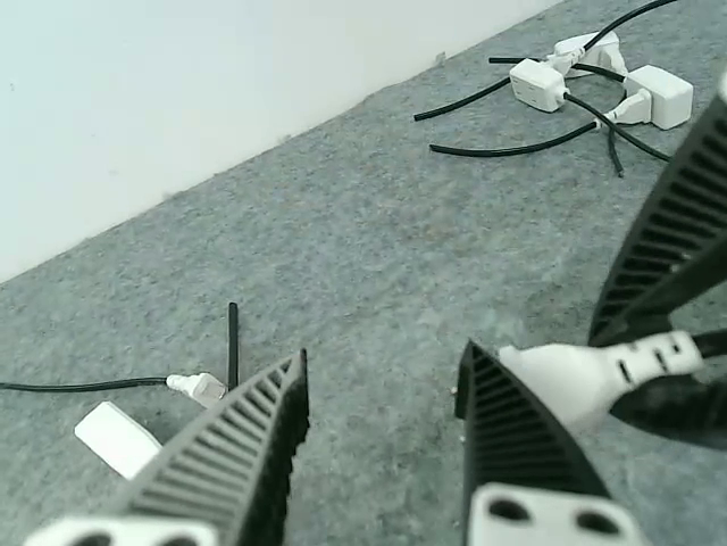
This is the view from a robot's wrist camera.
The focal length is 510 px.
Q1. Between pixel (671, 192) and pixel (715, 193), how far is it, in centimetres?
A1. 0.9 centimetres

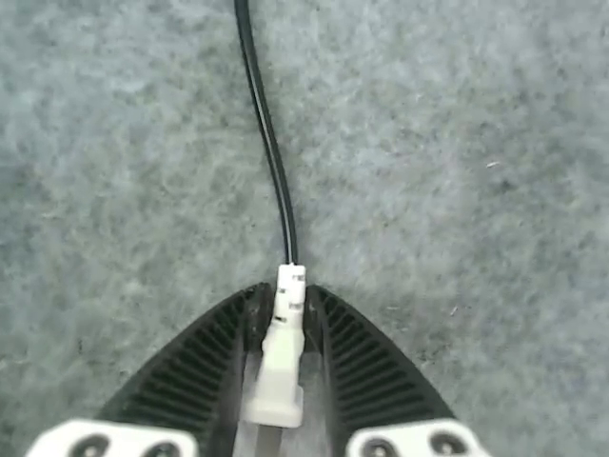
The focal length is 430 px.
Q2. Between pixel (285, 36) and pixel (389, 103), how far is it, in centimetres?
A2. 3.2 centimetres

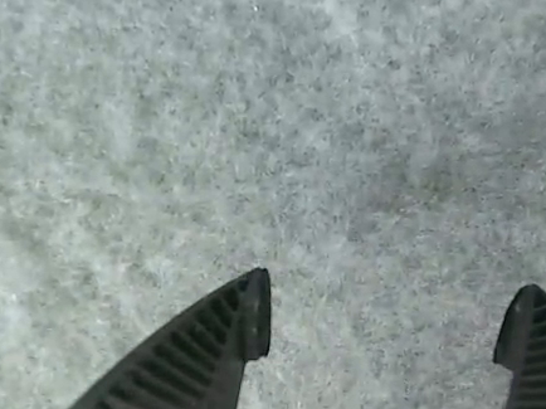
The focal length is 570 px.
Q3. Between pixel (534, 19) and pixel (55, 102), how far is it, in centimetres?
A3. 13.7 centimetres

